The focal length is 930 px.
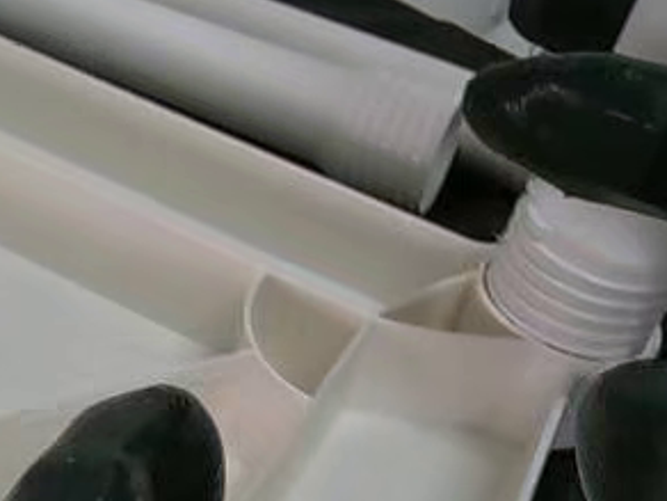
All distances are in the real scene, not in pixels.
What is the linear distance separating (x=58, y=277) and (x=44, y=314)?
1.6cm

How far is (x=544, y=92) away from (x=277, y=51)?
0.589 ft

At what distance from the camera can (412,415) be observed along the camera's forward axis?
24.9cm

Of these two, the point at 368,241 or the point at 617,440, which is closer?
the point at 617,440

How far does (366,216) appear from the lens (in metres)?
0.270

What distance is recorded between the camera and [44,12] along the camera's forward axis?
0.361m

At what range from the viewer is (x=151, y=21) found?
1.189 ft

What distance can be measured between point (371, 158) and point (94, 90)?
0.102 m

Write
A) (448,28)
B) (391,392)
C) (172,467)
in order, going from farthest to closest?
1. (448,28)
2. (391,392)
3. (172,467)

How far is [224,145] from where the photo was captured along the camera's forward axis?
27.5 centimetres

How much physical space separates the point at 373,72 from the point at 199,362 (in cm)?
15.2

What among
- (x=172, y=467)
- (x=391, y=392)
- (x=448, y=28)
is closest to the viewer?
(x=172, y=467)

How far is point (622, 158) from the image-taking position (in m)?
0.196

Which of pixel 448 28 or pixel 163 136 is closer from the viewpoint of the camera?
pixel 163 136

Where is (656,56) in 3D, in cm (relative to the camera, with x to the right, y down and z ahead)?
(7.4, -4.4, 21.7)

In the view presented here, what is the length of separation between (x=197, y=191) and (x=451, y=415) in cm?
10.1

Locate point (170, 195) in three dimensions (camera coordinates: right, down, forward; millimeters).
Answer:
(-50, -16, 287)

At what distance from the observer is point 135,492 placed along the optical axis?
0.075m

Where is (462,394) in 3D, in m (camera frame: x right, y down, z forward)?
(0.035, 0.039, 0.250)

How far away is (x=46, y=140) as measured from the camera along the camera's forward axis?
0.295 m

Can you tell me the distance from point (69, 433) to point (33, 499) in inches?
0.48

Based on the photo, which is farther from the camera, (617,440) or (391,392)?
(391,392)

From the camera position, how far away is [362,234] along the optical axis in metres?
0.272
